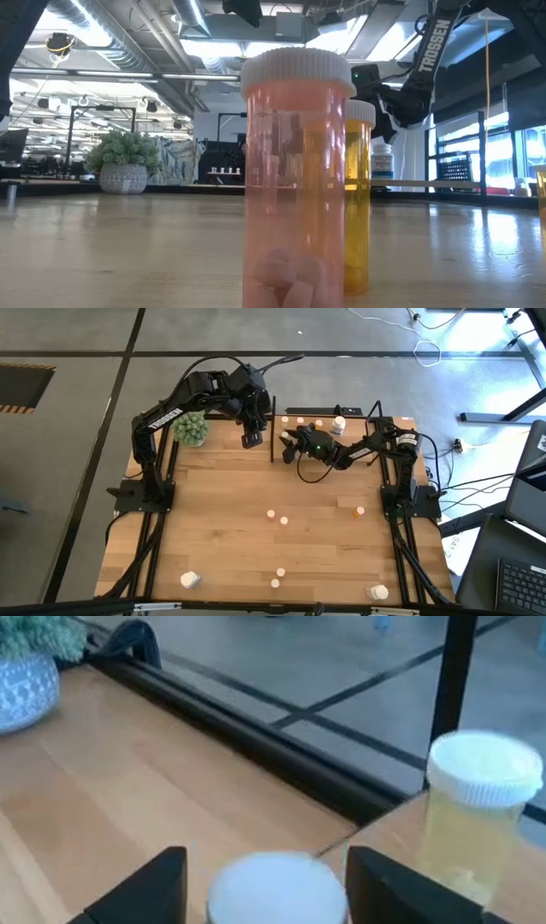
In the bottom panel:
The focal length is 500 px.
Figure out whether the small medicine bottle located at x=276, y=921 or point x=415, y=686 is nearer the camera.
small medicine bottle located at x=276, y=921

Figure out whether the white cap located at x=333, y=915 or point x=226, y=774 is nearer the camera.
white cap located at x=333, y=915

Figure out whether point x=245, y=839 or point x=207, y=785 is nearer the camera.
point x=245, y=839

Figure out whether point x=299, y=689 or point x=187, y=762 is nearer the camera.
point x=187, y=762

